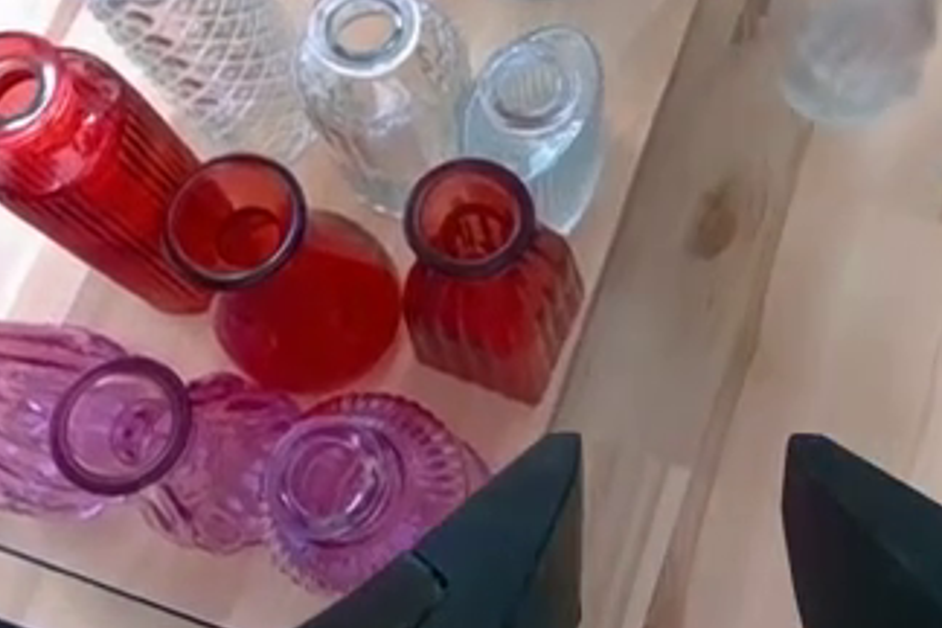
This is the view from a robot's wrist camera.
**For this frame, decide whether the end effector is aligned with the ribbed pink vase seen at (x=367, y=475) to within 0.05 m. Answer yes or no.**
No.

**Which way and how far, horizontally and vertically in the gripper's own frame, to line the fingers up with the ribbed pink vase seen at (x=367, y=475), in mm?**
Left: 72 mm, down: 64 mm.

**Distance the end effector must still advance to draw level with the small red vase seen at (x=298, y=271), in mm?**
193 mm.

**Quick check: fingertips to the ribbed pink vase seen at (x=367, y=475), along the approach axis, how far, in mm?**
113 mm.

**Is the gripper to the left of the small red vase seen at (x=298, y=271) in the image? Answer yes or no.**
No.

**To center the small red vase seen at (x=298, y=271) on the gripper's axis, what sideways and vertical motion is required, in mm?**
Left: 112 mm, down: 36 mm.

